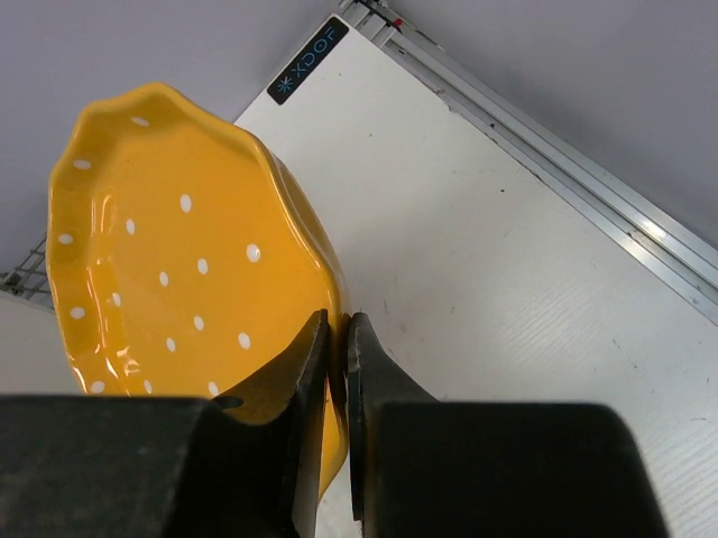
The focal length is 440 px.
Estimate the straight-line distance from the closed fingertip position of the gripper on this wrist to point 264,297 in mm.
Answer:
40

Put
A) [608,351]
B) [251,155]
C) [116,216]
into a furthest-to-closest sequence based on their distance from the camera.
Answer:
[608,351], [116,216], [251,155]

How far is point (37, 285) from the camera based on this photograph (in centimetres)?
51.2

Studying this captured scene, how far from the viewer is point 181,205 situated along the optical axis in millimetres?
190

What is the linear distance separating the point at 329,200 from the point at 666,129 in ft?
0.912

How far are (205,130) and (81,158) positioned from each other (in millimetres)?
76

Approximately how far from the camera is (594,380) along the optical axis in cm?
31.6

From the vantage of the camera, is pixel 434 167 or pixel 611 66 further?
pixel 434 167

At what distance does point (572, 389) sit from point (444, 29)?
1.074 ft

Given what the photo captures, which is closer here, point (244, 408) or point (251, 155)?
point (244, 408)

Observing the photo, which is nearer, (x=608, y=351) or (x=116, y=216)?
(x=116, y=216)

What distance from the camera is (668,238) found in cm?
31.8

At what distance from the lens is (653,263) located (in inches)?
12.44

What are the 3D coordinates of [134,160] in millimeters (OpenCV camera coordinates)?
(-104, -53, 201)

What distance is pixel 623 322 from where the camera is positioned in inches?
12.39

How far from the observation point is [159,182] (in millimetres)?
195

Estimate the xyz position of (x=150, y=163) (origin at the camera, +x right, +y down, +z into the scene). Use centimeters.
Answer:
(-9.3, -5.0, 19.6)

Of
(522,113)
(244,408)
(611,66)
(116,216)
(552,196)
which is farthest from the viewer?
(522,113)

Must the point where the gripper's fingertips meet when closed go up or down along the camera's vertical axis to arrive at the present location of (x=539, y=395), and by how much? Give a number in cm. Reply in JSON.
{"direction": "down", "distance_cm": 7.3}

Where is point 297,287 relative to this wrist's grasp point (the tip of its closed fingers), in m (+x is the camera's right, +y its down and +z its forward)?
(-0.017, -0.012, 0.014)

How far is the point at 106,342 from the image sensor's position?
0.233 meters

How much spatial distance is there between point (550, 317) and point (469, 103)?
0.681ft

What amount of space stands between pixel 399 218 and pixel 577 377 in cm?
19.5

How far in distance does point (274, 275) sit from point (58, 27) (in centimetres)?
34.9

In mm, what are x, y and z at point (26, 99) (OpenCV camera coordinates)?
(-292, -155, 381)

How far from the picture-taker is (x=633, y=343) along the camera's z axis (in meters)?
0.310

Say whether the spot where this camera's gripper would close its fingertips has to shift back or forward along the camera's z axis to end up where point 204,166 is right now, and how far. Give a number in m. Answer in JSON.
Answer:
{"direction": "forward", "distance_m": 0.031}
